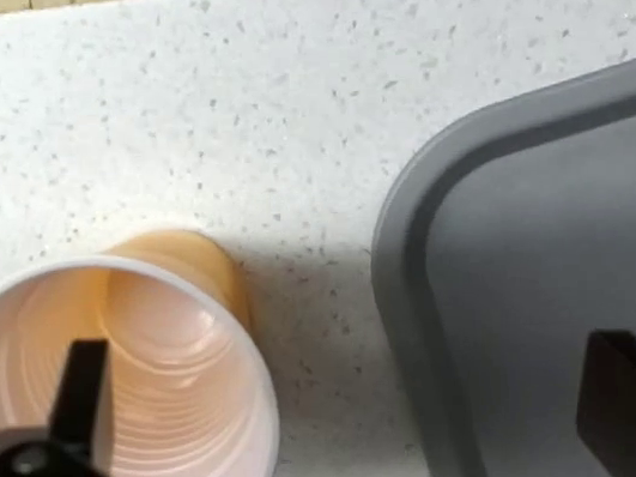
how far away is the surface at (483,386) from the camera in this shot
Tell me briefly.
343 millimeters or so.
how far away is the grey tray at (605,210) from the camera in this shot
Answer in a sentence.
It's about 331 millimeters away.
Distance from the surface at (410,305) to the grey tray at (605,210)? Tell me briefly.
Estimated: 76 millimeters.
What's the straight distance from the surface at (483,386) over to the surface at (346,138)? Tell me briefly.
Straight line: 108 millimeters.
